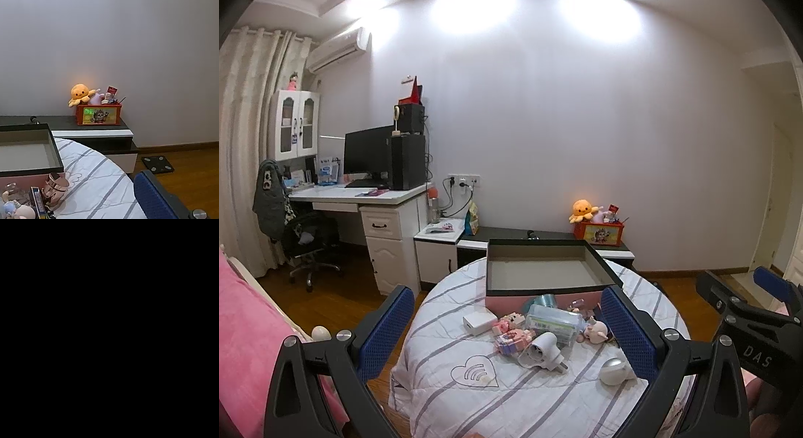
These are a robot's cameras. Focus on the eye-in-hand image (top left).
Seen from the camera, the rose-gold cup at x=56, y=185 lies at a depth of 34.9 centimetres.
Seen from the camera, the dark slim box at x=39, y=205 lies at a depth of 32.0 centimetres.
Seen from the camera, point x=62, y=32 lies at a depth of 145.4 centimetres.
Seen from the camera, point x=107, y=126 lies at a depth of 152.4 centimetres.
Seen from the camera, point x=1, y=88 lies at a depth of 144.5 centimetres.
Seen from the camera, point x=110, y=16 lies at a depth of 151.7 centimetres.
